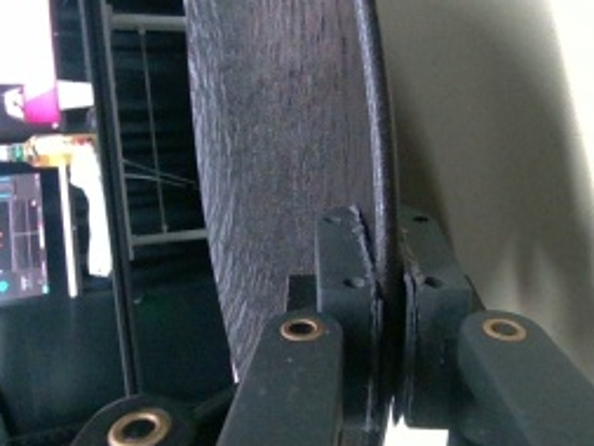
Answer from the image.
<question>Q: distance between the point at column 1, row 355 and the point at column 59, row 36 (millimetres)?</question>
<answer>1005 mm.</answer>
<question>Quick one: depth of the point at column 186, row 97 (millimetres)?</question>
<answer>1936 mm.</answer>
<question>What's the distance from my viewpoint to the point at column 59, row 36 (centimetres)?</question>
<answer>169.1 cm.</answer>
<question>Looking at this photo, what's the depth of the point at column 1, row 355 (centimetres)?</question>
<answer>140.1 cm.</answer>
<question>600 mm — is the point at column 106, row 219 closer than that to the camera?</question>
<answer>No.</answer>
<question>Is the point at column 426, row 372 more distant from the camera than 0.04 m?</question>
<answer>Yes.</answer>
